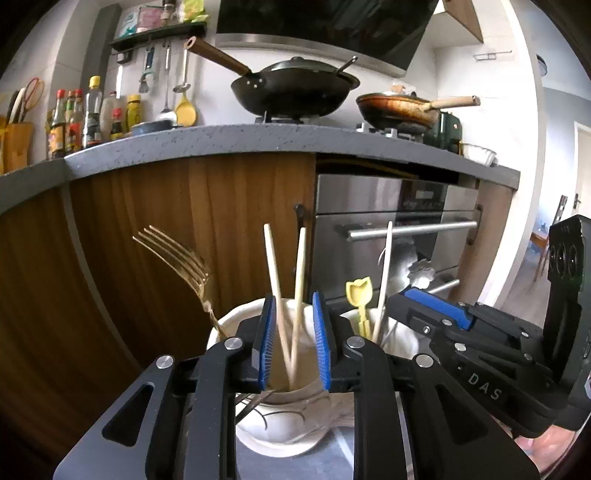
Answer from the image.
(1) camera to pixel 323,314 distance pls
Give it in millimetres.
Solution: 99 millimetres
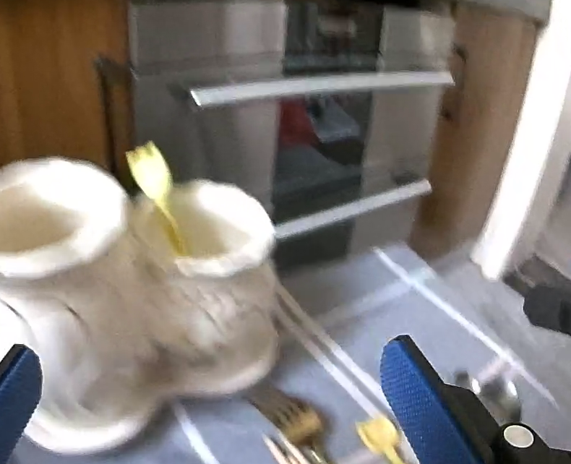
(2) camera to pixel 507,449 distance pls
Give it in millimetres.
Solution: 71 millimetres
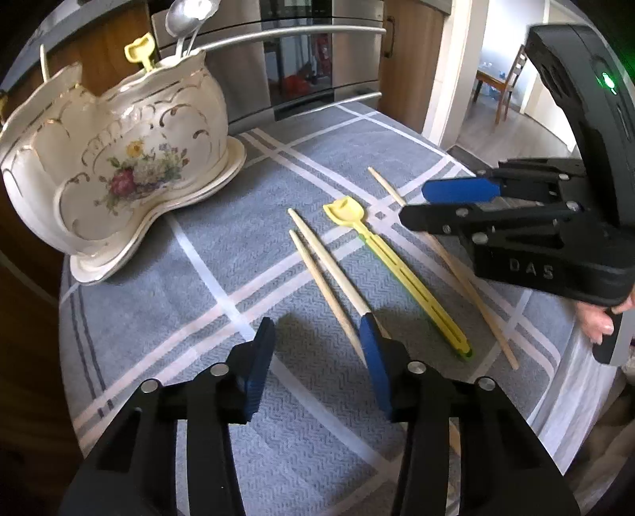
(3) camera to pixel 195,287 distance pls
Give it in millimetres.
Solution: 143 millimetres
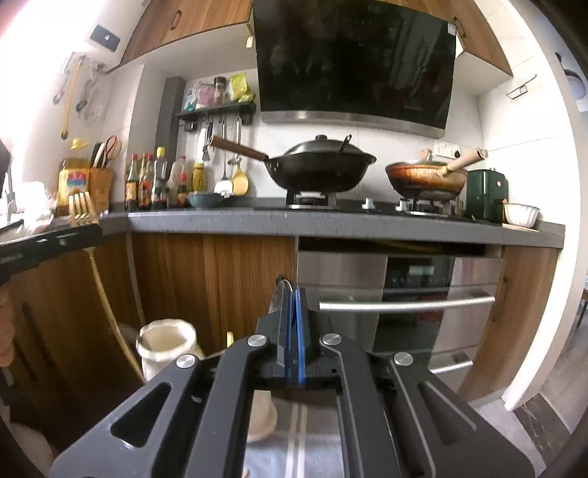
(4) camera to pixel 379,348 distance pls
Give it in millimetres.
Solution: 505 millimetres
